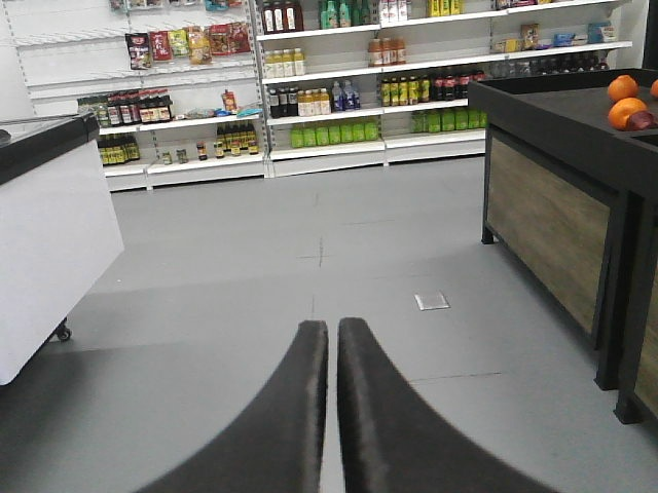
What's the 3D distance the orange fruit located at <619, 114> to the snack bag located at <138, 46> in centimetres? 358.8
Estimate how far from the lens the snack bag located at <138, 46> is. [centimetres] 397.5
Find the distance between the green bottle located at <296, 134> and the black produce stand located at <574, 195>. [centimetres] 281.4
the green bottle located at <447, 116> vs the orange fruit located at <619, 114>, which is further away green bottle
